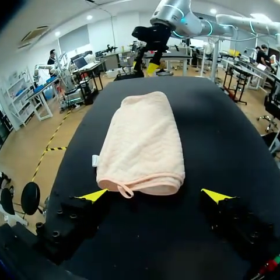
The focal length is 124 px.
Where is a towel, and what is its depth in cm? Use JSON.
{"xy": [141, 145], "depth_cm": 27.2}
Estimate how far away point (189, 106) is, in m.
0.447
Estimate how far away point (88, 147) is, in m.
0.331
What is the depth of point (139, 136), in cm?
29.9
